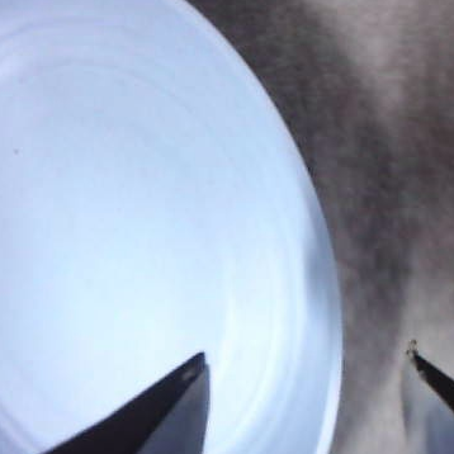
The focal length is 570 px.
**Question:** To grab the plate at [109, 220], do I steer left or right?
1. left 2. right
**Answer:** 1

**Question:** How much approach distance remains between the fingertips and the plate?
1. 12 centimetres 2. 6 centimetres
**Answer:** 2

